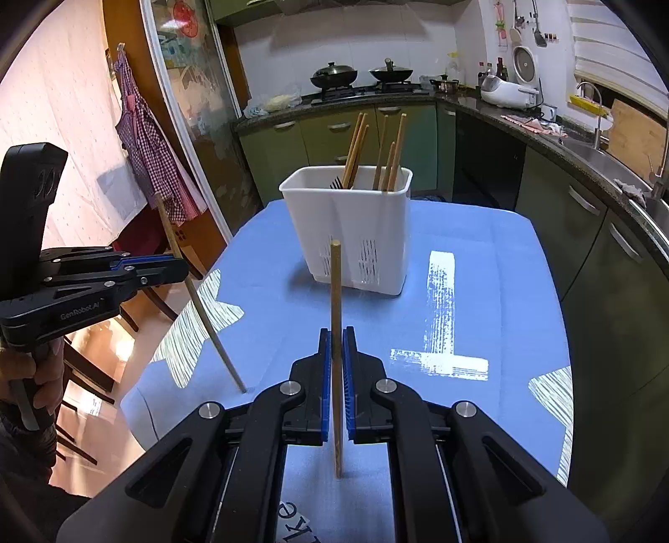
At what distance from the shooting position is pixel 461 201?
134.3cm

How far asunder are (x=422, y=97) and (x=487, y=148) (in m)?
0.647

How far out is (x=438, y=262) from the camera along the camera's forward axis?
371 mm

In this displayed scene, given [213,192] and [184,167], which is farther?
[213,192]

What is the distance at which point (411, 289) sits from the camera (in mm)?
346

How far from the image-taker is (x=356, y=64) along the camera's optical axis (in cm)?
148.2

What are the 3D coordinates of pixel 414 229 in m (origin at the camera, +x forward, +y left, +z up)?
(0.434, -0.145, 0.081)

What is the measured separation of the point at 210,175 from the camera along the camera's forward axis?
3.699 ft

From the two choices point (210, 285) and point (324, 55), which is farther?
point (324, 55)

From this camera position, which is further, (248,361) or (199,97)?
(199,97)

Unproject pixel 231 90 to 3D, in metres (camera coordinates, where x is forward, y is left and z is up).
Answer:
(1.333, 0.692, 1.274)

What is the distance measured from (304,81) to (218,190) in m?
1.185

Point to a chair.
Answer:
(96, 372)

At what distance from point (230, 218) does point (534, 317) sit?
1.401 meters

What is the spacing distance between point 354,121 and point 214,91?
89.3cm

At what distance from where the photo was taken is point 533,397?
0.653 ft

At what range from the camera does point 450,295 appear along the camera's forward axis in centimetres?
32.3

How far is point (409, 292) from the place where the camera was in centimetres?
34.3
